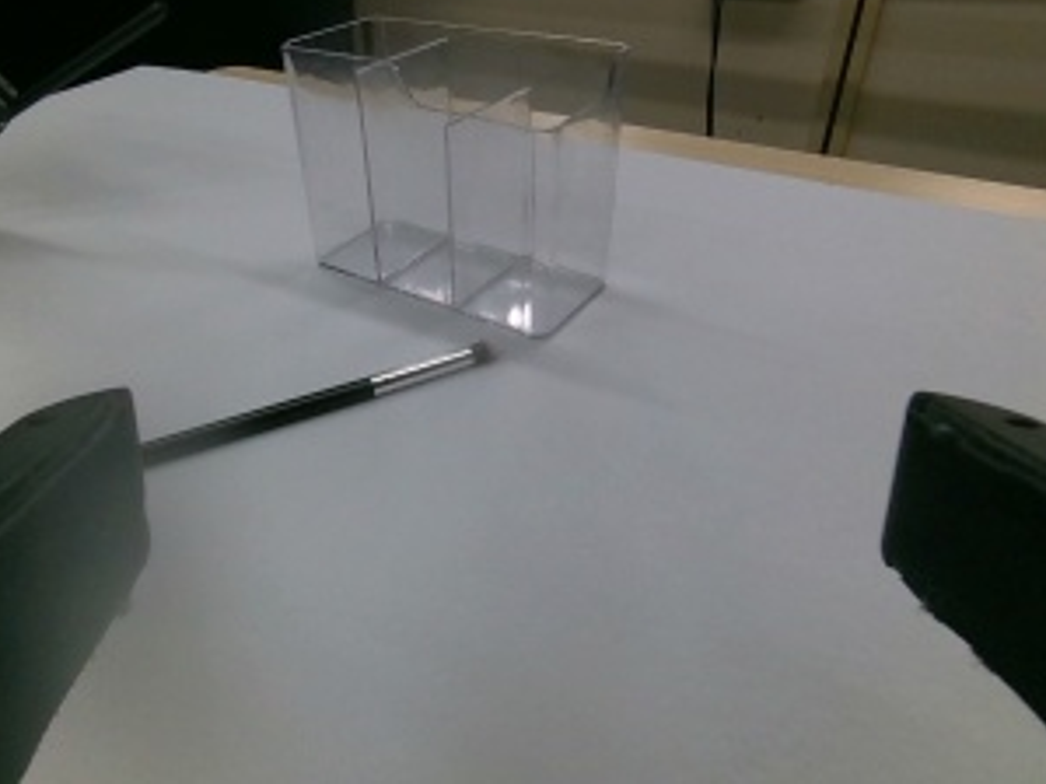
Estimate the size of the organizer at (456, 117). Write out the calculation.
True size ≈ 13.1 cm
Opposite edges: (304, 159), (613, 192)
Size in the image = √((613 - 304)² + (192 - 159)²) = 311 px
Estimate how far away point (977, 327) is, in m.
0.29
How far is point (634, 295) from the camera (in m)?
0.33
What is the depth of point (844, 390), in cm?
26.8
